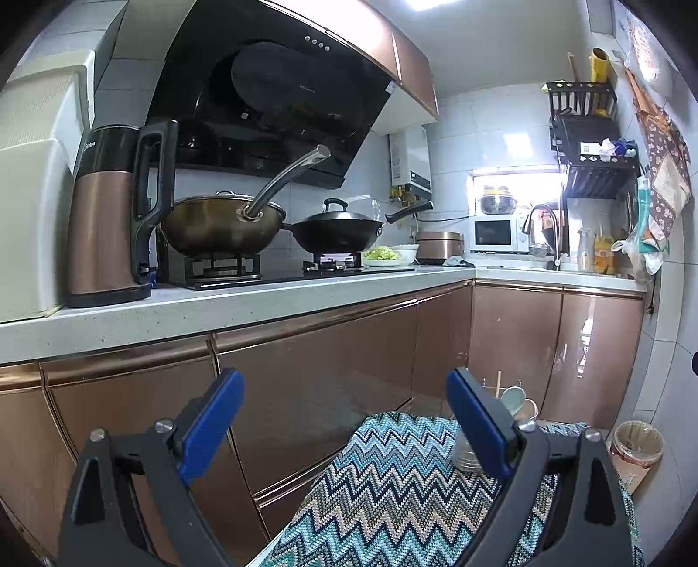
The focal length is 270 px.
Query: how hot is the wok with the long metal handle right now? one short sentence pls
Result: I can't tell its temperature from a photo.
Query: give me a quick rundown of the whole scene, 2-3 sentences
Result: A kitchen with glossy brown cabinets, a pale countertop and pans on a gas stove under a black range hood. A microwave and sink are toward the back right, with a black rack on the wall above. In front, two dark gripper arms with blue pads reach over a surface covered with a zigzag-patterned cloth.
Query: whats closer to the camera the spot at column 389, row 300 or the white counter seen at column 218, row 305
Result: Between the spot at column 389, row 300 and the white counter seen at column 218, row 305, the one that comes first in depth is the white counter seen at column 218, row 305.
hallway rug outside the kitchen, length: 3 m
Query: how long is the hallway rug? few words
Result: 3 m long
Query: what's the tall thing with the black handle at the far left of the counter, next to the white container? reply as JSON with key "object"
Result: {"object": "electric kettle"}
